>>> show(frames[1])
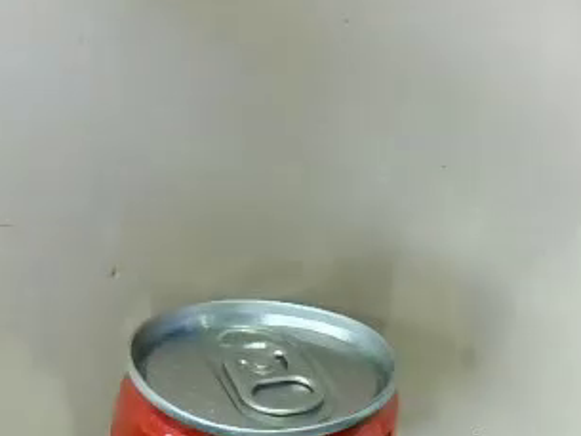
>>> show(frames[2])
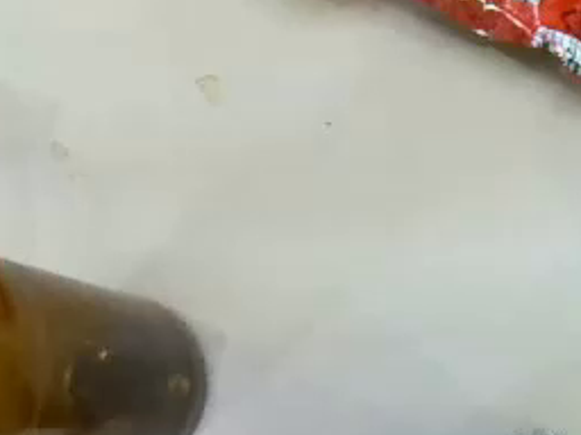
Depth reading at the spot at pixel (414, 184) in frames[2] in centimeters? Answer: 24.9 centimeters
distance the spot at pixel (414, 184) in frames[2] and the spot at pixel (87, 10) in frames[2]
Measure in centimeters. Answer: 14.2 centimeters
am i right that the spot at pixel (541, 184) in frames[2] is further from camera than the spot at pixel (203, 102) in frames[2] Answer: no
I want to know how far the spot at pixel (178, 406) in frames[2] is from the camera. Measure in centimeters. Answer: 23.2 centimeters
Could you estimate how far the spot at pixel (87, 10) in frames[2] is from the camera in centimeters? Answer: 29.8 centimeters
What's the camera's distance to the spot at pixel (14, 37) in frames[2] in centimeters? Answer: 30.5 centimeters
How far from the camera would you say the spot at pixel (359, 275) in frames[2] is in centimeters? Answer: 24.7 centimeters
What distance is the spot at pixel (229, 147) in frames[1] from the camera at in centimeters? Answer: 13.9 centimeters
